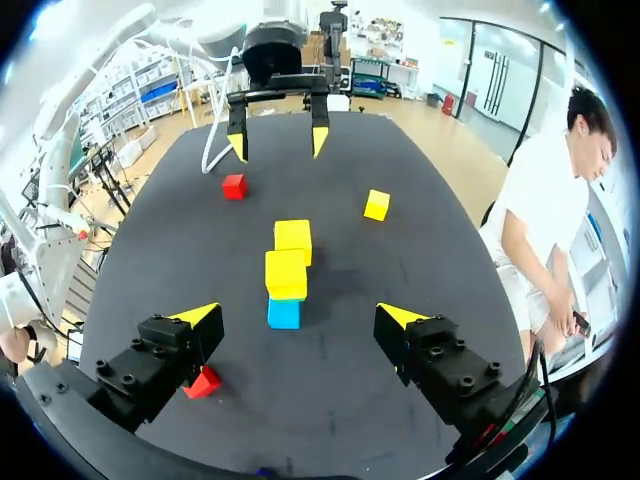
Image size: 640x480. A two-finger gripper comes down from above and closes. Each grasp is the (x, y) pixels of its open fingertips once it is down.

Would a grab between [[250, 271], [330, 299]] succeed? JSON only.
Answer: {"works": true}

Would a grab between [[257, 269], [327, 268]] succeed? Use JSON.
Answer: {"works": true}

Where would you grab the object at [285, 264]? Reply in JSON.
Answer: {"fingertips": [[261, 269], [323, 268]]}

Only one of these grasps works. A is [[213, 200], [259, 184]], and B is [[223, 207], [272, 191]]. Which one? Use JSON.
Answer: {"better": "A", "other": "misses"}

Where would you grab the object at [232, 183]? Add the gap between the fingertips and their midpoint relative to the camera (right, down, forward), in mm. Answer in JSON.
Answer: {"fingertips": [[222, 190], [250, 190]], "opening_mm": 53, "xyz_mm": [-118, -71, 337]}

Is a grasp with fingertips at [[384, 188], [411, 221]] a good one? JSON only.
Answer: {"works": false, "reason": "misses"}

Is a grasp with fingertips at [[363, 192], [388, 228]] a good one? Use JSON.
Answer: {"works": true}

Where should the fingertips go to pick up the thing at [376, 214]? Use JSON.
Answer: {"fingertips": [[359, 204], [391, 213]]}

